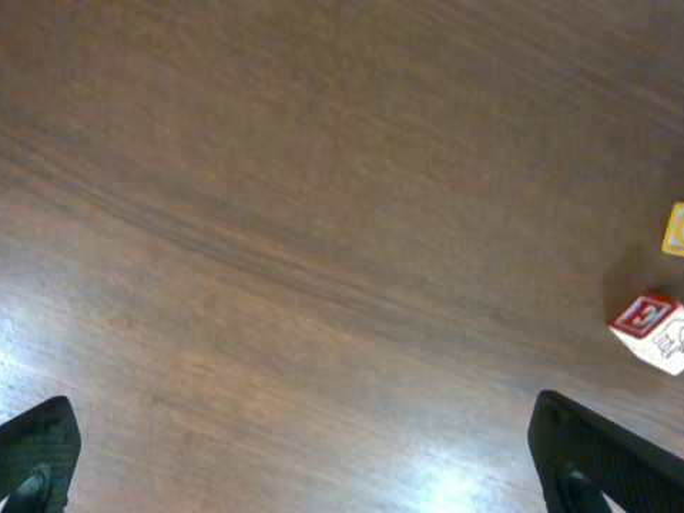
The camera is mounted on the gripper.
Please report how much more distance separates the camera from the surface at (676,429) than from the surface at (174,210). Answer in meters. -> Roughly 0.051 m
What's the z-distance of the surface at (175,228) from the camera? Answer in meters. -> Roughly 0.264 m
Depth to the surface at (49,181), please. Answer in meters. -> Roughly 0.253 m
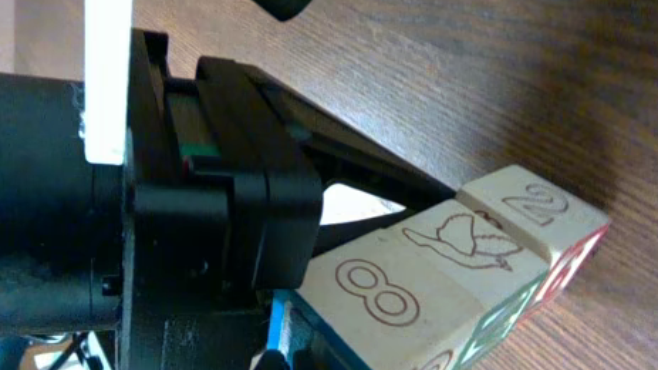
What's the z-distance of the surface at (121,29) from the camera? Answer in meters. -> Roughly 0.072 m
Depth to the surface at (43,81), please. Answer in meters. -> Roughly 0.097 m
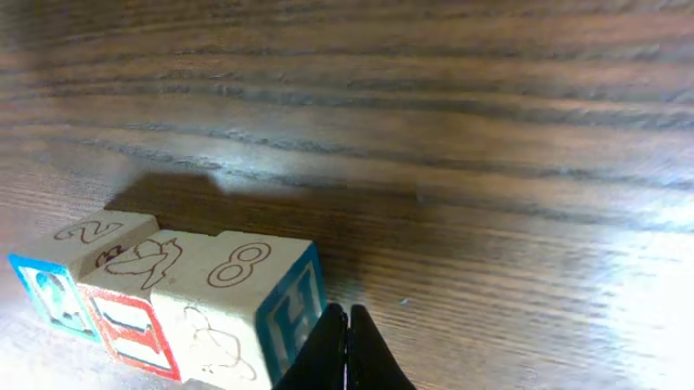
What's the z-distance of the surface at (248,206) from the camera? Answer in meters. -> Roughly 0.102 m
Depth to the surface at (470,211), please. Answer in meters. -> Roughly 0.077 m
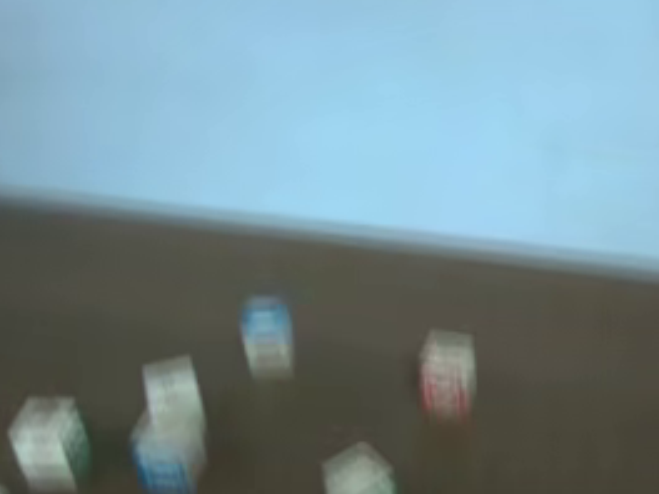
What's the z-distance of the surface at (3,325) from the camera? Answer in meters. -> Roughly 0.665 m
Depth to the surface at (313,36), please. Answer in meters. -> Roughly 0.641 m
